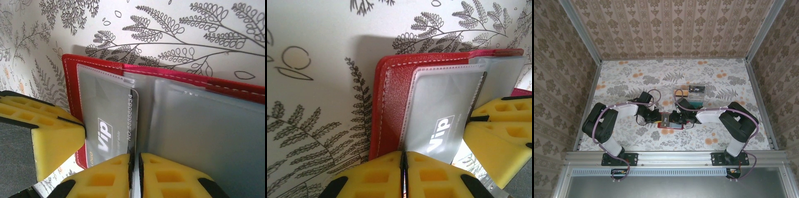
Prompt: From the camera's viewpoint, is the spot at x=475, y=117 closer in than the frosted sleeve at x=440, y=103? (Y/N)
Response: N

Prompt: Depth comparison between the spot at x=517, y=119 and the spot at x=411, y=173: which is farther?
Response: From the camera's viewpoint, the farther of the spot at x=517, y=119 and the spot at x=411, y=173 is the spot at x=517, y=119.

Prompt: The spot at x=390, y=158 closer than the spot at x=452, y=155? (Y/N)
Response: Y

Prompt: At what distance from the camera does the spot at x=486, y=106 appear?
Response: Seen from the camera, the spot at x=486, y=106 lies at a depth of 4.9 in.

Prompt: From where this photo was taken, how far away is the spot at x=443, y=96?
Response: The scene depth at the spot at x=443, y=96 is 3.5 in.

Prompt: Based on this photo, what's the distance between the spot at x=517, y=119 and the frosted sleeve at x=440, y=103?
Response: Straight-line distance, the spot at x=517, y=119 to the frosted sleeve at x=440, y=103: 2.3 in.

